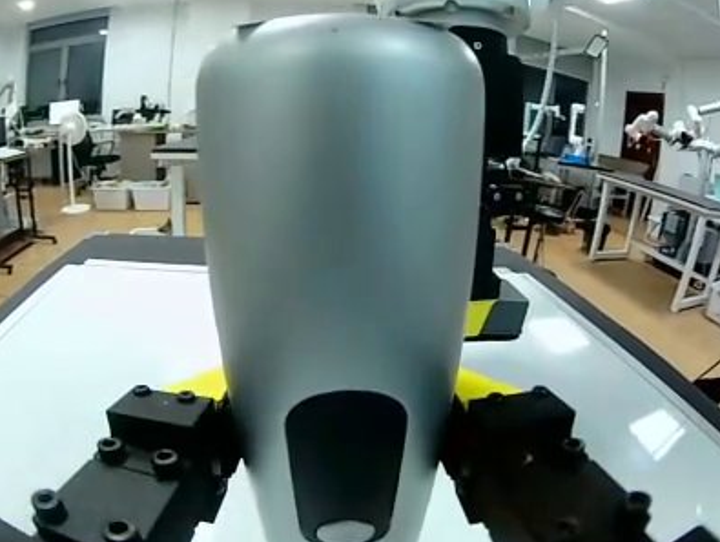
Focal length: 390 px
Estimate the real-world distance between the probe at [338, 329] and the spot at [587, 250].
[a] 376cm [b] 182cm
[a]
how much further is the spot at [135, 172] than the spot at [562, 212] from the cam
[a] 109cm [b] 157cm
[a]
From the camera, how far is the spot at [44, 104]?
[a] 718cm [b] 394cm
[b]
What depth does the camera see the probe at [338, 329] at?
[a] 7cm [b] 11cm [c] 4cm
[a]
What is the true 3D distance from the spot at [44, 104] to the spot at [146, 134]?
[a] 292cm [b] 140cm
[a]
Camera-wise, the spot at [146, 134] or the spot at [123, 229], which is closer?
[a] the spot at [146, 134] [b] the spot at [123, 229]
[b]
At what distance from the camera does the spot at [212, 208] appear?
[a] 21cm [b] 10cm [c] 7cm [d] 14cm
[c]
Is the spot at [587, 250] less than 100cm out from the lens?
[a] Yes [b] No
[b]
